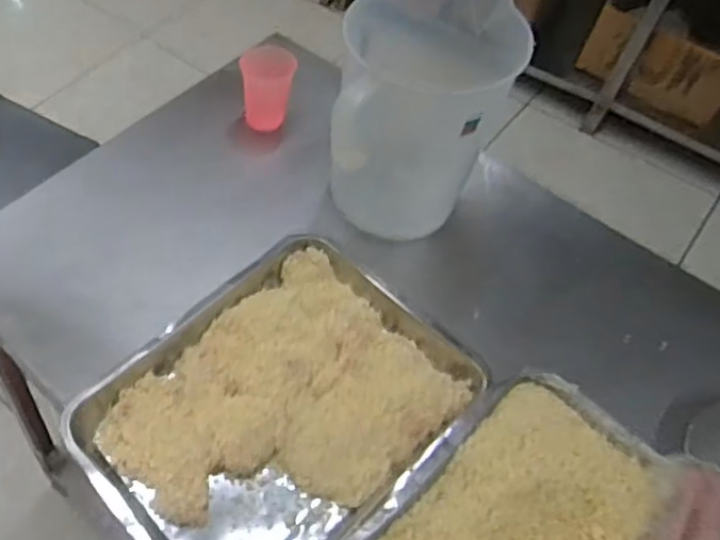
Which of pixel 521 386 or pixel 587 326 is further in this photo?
pixel 587 326

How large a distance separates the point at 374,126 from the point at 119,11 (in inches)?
71.37

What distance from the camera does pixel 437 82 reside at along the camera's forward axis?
32.69 inches

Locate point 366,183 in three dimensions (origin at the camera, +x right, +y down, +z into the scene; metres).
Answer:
(0.001, -0.117, 0.930)

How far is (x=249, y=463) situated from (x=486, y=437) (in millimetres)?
230

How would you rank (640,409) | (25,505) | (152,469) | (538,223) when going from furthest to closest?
1. (25,505)
2. (538,223)
3. (640,409)
4. (152,469)

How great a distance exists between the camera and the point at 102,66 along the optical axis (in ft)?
7.110

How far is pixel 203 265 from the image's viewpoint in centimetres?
81.1

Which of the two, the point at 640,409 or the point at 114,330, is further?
the point at 640,409

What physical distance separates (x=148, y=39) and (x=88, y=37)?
218mm

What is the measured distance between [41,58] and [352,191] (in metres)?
1.764

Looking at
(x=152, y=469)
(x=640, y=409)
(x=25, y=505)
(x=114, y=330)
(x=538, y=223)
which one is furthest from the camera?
(x=25, y=505)

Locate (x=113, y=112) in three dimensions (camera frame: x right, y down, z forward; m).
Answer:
(-0.753, -0.483, 1.970)

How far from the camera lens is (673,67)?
2148 millimetres

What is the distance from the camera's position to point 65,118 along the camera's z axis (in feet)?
6.296

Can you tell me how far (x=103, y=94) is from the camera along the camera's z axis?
2054 mm

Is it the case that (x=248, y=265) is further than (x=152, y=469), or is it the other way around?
(x=248, y=265)

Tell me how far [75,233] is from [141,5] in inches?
71.69

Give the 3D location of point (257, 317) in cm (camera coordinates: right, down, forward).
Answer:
(-12.3, 5.2, 79.6)

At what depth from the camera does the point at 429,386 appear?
789mm

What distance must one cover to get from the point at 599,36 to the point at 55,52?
1.756 meters

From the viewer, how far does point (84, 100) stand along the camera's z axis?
201.5 centimetres

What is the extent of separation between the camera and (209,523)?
27.26 inches
